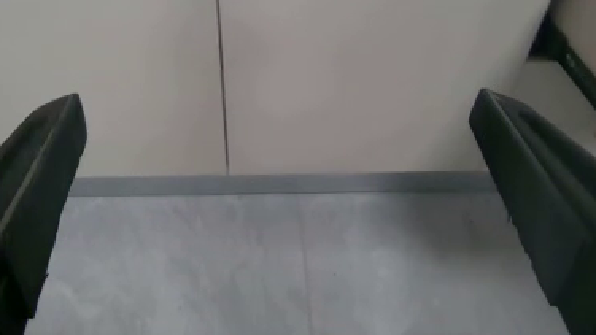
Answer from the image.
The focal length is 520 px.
- Tell me which of pixel <210, 156> and pixel <334, 224> is more distant from the lens.
- Pixel <334, 224>.
- Am I right that pixel <350, 264> is closer to the camera than pixel <210, 62>, or not?
- No.
- The floor at <261, 302> — depth?
- About 86.3 cm.
- Depth to pixel <162, 5>, please.
- About 62.2 cm.
- distance from camera to pixel <194, 183>?
- About 96.9 cm.
- Pixel <154, 227> is how far from the camera?
- About 93.8 cm.
- How far off is pixel <334, 224> from the floor at <261, 302>?
- About 20.3 cm.
- what is distance between pixel <194, 183> and pixel <350, 264>
- About 31.9 cm.
